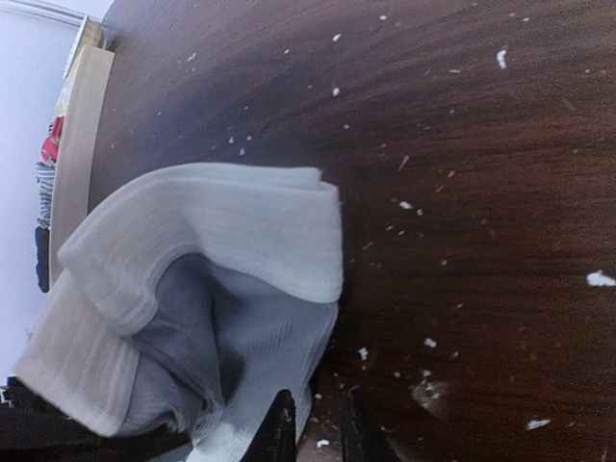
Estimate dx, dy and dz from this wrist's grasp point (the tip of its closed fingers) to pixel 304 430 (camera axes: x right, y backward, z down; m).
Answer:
(-0.005, -0.025, 0.028)

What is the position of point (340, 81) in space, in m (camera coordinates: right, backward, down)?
(0.011, -0.116, -0.056)

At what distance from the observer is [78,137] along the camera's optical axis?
335mm

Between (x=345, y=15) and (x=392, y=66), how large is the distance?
1.47 inches

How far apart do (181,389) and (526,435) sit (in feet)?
0.375

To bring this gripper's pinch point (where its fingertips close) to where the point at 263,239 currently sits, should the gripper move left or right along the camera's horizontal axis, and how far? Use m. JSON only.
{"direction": "left", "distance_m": 0.017}

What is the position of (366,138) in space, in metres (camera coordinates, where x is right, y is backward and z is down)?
(0.018, -0.107, -0.031)

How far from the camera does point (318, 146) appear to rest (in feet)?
0.395

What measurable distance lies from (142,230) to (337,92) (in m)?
0.086

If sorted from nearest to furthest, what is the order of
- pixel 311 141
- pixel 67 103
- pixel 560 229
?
pixel 560 229, pixel 311 141, pixel 67 103

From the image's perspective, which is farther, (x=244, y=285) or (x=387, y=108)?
(x=244, y=285)

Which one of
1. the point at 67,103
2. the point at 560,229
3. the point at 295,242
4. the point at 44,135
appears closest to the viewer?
the point at 560,229

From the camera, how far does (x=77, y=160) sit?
337 millimetres

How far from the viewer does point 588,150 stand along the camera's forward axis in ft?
0.207

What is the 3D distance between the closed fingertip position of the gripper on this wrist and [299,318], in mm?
34

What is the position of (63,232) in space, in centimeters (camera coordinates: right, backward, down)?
(-30.9, -32.4, 0.5)

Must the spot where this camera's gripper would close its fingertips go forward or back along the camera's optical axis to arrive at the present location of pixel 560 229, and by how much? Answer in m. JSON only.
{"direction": "back", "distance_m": 0.024}

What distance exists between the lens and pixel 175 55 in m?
0.215

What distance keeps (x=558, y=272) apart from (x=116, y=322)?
0.426 feet

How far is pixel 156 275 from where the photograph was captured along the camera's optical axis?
0.338ft

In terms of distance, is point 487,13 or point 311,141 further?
point 311,141

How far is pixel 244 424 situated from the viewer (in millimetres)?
124

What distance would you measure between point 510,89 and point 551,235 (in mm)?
43

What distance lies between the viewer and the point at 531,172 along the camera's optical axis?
0.074 m

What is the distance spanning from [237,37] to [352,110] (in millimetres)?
102

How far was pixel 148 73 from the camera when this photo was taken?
24.9 cm

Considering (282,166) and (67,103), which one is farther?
(67,103)
